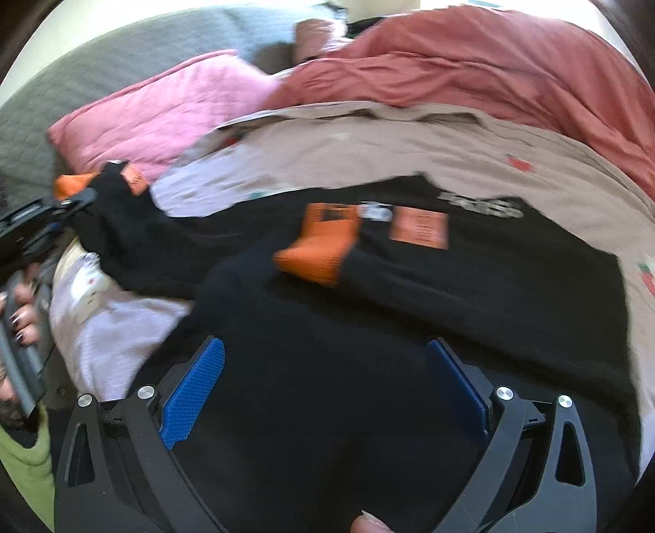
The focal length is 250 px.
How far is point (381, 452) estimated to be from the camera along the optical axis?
10.4cm

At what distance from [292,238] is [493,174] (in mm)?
283

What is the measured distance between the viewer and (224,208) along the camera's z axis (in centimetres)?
32.2

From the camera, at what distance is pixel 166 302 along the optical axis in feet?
0.69

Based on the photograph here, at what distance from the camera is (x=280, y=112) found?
457 millimetres

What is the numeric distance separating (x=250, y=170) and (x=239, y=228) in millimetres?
166

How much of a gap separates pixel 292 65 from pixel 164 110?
2.425 feet

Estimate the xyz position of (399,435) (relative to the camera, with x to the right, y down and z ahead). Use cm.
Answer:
(4.0, 8.9, 11.0)

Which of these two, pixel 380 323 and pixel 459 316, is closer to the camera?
pixel 459 316

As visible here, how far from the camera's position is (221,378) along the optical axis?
0.14 meters

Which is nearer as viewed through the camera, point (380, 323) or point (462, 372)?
point (462, 372)

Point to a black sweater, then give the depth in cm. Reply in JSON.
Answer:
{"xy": [369, 329], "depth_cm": 16.0}

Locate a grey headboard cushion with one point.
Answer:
(103, 81)

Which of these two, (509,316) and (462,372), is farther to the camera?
(509,316)

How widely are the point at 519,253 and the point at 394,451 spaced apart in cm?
19.1

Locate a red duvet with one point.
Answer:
[490,73]

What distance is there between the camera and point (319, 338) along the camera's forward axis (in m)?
0.16

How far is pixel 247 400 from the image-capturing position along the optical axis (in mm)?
134

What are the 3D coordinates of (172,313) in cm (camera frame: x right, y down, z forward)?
(-14.3, 4.1, 20.1)

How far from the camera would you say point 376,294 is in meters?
0.16
